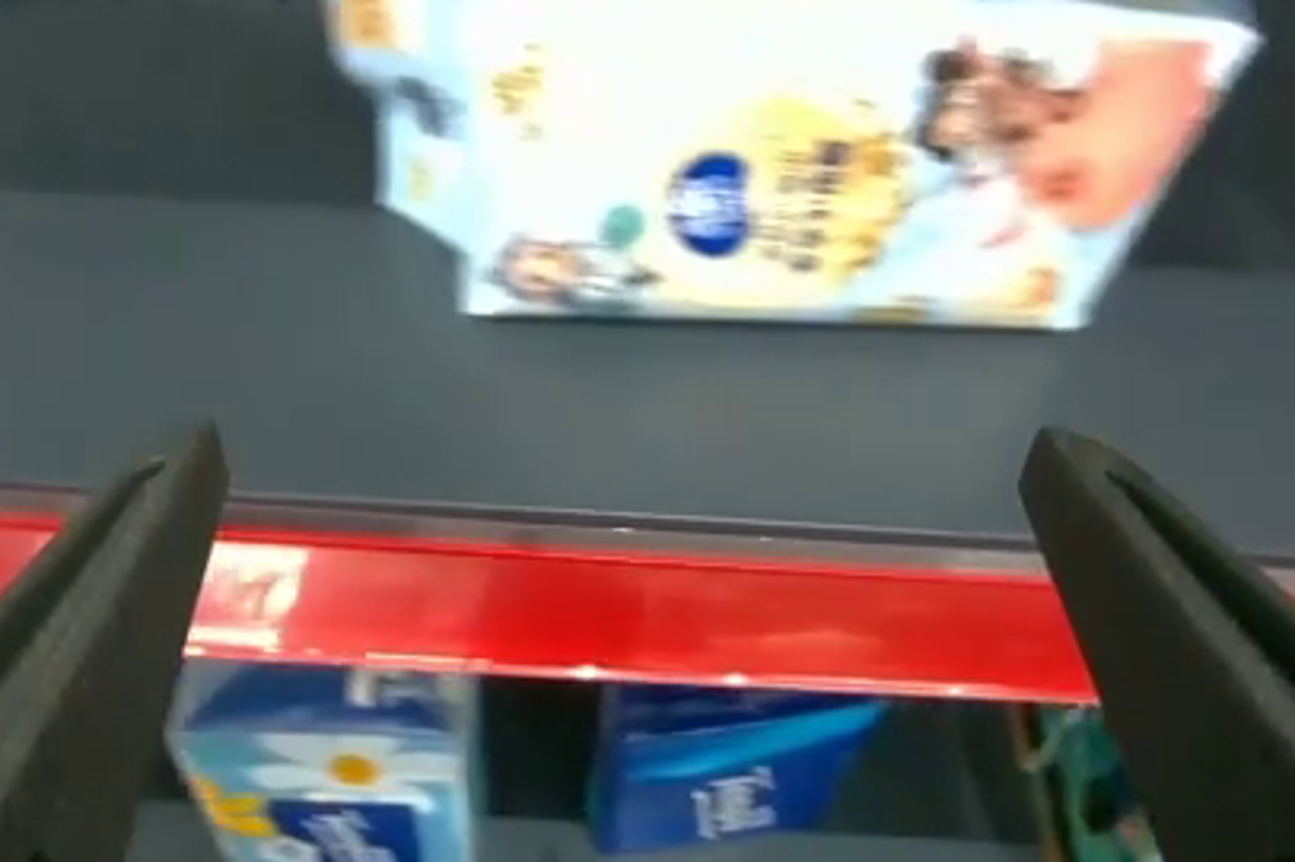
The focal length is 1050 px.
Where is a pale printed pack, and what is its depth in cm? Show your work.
Pixel: (781, 128)
Edge pixels: (380, 118), (1201, 131)
Size in pixels = √((1201 − 380)² + (131 − 118)²) = 821 px
Actual size ≈ 24.5 cm
Distance = focal length × actual size / size in pixels = 1050 × 24.5 / 821 = 31.3 cm
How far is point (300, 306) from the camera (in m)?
0.342
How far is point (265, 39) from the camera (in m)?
0.461
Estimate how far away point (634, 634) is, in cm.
28.5
